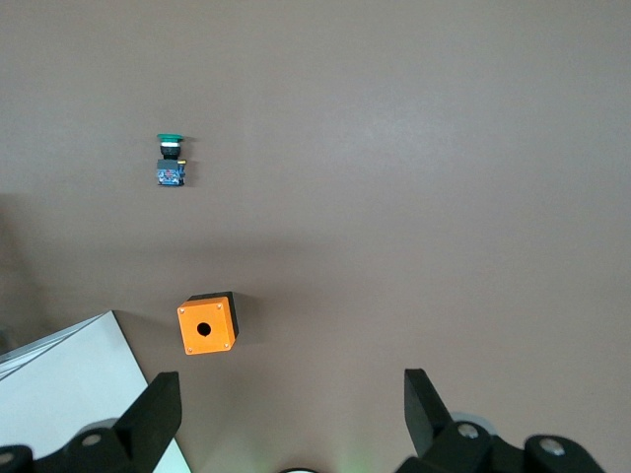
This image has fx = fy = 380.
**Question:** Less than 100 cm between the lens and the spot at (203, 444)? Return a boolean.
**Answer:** True

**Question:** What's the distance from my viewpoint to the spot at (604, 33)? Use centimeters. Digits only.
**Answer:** 56.4

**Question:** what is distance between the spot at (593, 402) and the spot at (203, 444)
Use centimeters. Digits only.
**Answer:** 69.3

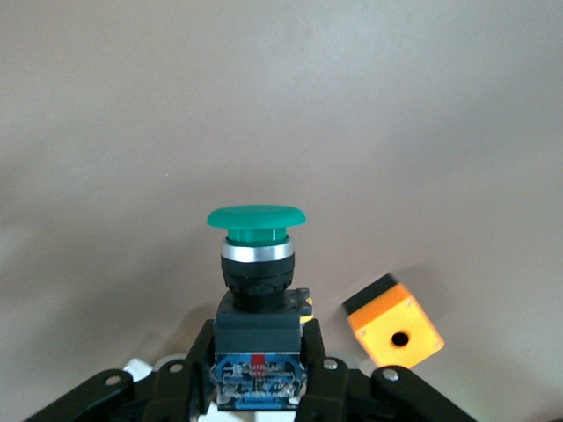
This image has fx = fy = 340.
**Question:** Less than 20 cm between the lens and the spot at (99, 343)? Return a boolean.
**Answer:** False

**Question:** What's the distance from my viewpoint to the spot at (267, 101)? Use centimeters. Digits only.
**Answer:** 35.9

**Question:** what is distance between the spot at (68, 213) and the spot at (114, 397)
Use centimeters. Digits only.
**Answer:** 33.4

